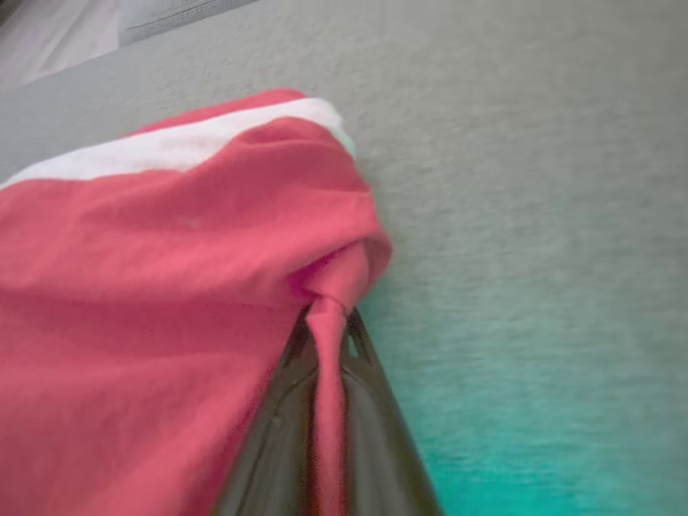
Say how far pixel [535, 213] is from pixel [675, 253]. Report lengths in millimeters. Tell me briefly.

Around 39 mm.

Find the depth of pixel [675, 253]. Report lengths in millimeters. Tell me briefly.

Around 104 mm.

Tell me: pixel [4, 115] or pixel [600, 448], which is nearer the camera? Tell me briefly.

Pixel [600, 448], it seems.

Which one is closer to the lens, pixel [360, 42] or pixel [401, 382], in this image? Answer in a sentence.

It's pixel [401, 382].

